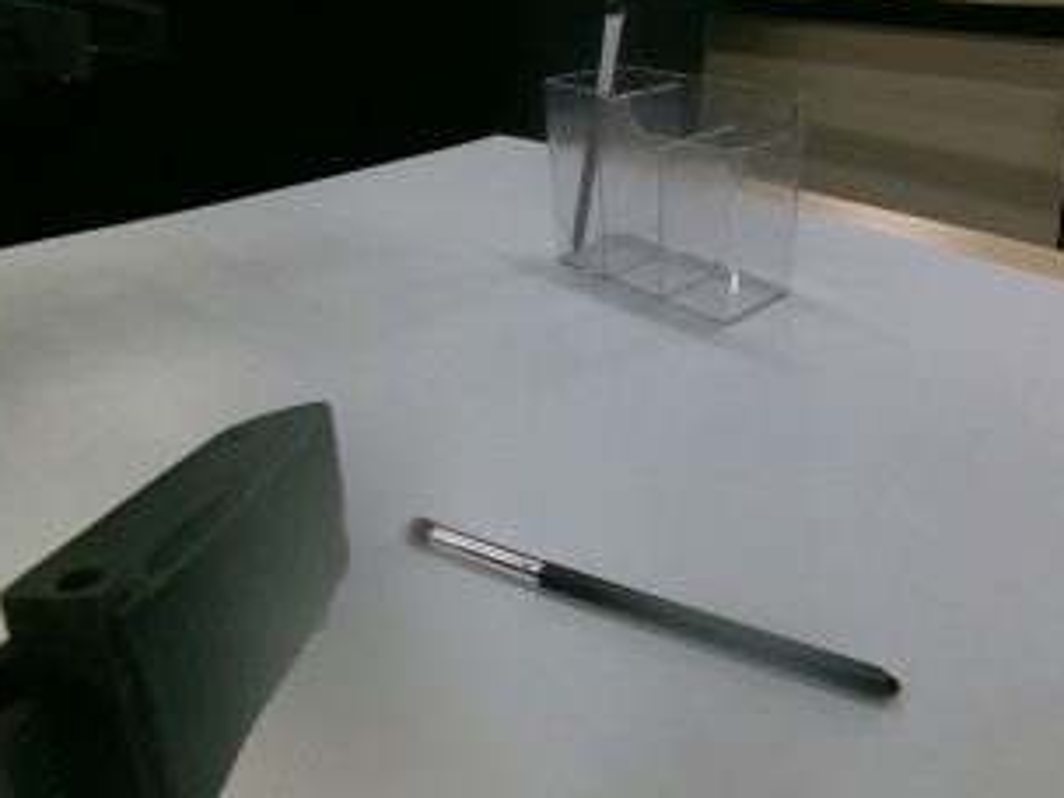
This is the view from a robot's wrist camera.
The width across the organizer at 677,148 works out to 0.129 meters.
The straight-line distance between the black pen at 859,677 and the organizer at 677,148 is 0.237 meters.
In this photo, of the organizer at 677,148 and the black pen at 859,677, the more distant one is the organizer.
